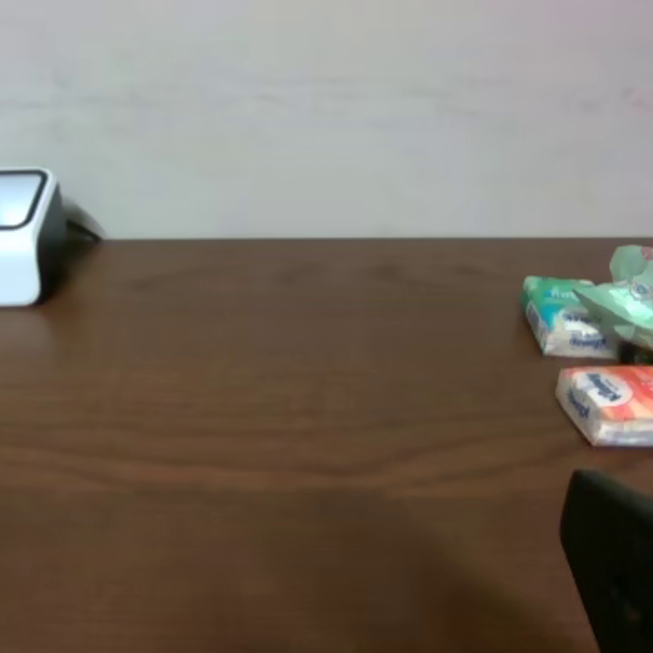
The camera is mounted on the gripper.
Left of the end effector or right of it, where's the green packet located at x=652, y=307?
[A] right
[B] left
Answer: A
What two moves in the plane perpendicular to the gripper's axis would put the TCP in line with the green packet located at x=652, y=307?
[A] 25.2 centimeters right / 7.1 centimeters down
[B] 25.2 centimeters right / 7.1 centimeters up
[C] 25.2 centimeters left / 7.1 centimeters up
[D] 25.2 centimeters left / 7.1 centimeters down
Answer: A
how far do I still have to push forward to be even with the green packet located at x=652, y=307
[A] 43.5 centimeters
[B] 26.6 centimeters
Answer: B
